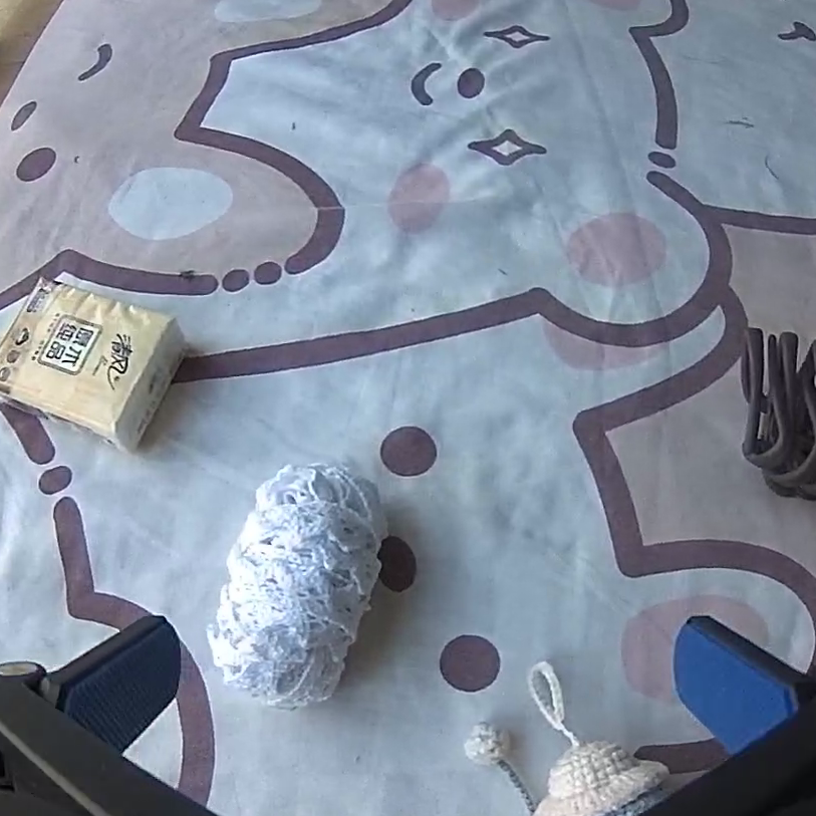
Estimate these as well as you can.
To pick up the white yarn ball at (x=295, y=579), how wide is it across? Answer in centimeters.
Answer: 5.1
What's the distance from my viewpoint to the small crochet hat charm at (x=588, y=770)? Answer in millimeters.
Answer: 218
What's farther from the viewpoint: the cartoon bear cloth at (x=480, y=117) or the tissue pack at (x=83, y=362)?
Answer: cartoon bear cloth
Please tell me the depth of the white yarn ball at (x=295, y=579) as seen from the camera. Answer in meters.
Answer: 0.231
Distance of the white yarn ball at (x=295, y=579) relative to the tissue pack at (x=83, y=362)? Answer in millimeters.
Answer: 128
